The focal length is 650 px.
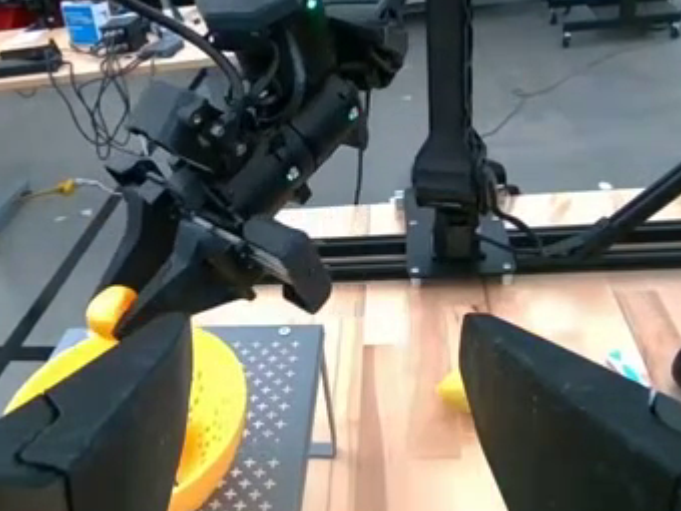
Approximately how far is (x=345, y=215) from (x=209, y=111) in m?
0.621

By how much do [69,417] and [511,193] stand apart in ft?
3.054

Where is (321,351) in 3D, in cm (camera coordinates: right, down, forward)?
(-1.6, 7.4, 50.7)

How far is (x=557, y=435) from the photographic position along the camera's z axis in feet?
0.265

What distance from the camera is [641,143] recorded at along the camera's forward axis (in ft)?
9.168

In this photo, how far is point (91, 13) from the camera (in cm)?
211.1

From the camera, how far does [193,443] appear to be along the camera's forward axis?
1.165 ft

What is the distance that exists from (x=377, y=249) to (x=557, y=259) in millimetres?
217

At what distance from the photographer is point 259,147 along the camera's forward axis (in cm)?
37.0

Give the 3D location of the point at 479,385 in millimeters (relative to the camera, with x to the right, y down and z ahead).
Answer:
(21, 20, 102)

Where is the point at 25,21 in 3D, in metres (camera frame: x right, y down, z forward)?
(-1.727, -1.285, 3.340)

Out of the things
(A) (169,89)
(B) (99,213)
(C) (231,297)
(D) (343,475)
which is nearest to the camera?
(A) (169,89)

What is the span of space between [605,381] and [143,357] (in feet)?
0.191

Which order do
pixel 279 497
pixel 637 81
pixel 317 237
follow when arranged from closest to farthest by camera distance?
1. pixel 279 497
2. pixel 317 237
3. pixel 637 81

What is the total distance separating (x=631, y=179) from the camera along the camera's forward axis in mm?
2567

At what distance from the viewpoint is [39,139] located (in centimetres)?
354.6

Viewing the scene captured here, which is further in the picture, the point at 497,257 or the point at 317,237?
the point at 317,237

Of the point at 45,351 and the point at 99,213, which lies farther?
the point at 99,213

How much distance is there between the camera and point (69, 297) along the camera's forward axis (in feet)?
7.546

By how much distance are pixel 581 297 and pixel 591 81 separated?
296.4 cm

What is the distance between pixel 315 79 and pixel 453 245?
44.3 centimetres

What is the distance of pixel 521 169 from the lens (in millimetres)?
2732
